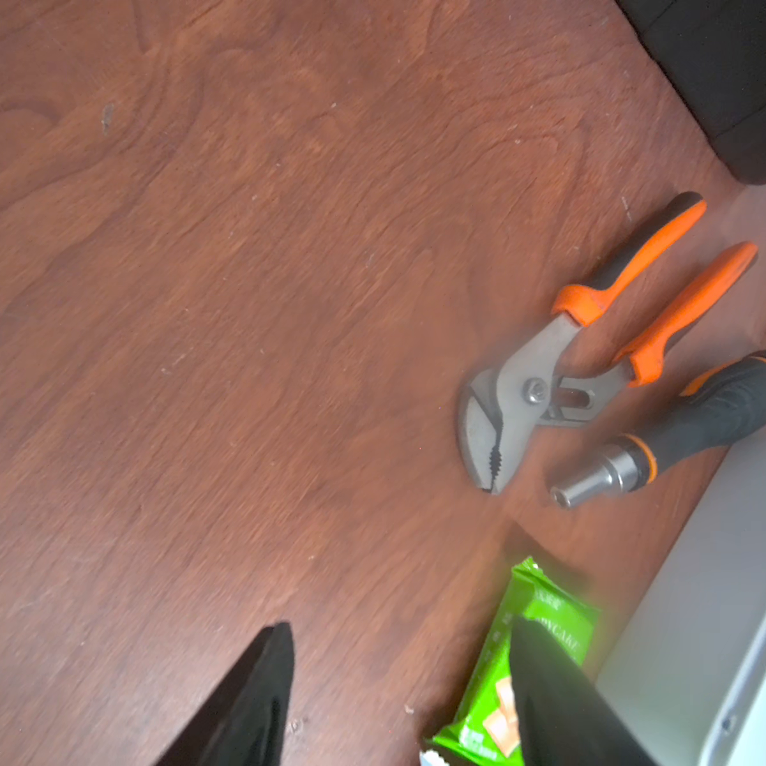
Does the green cookie at (558, 606) lie closer than 20 cm to the tips of the claw? (yes/no)
Answer:
yes
